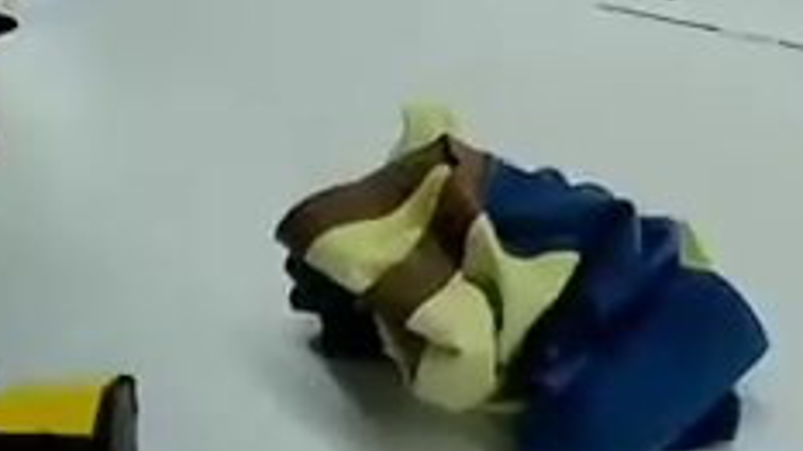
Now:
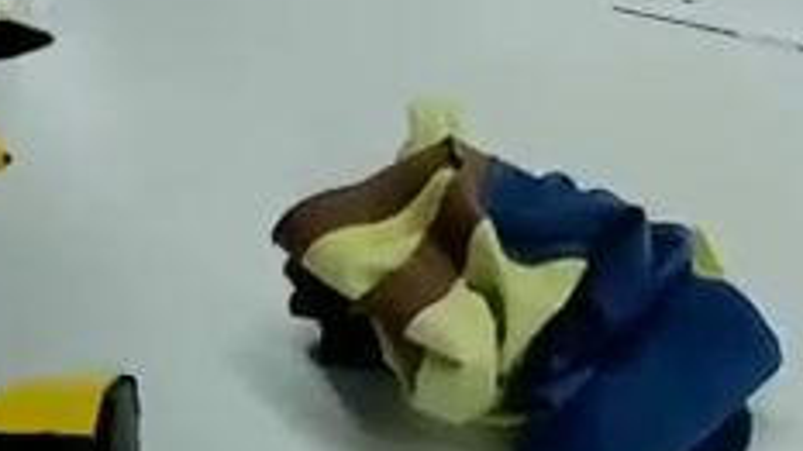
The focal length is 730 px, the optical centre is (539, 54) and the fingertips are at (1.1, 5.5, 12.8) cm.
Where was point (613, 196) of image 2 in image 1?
[603, 190]
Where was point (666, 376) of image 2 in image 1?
[658, 363]
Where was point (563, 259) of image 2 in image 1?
[556, 252]
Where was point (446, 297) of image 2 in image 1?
[445, 290]
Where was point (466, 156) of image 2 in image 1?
[462, 153]
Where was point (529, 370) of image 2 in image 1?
[526, 358]
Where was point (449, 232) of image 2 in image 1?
[447, 227]
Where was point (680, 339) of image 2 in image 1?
[670, 327]
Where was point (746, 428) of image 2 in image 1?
[734, 412]
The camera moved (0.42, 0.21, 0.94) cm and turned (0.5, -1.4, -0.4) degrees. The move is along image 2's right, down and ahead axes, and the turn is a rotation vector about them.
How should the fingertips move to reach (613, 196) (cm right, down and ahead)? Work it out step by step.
In image 1: (603, 190)
Lens distortion: small
Corrected for the turn = (603, 190) rotated by (-0.5, 1.4, 0.4) degrees = (620, 197)
Parallax in x = 620 - 613 = 7 px, too small to triangulate
Depth ≈ 28.5 cm
Right of the camera ≈ 3.0 cm
Down from the camera ≈ 5.7 cm
Offset = (right, down, depth) - fingertips = (3.0, 5.7, 28.5) - (1.1, 5.5, 12.8) = (1.9, 0.2, 15.7) cm
Between the fingers? no
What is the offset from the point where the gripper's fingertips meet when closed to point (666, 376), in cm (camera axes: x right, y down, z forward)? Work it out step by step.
In image 1: (658, 363)
Lens distortion: too large to triangulate
Depth ≈ 23.8 cm
Right of the camera ≈ 4.5 cm
Down from the camera ≈ 11.4 cm
Offset = (right, down, depth) - fingertips = (4.5, 11.4, 23.8) - (1.1, 5.5, 12.8) = (3.4, 5.9, 11.0) cm
Between the fingers? no
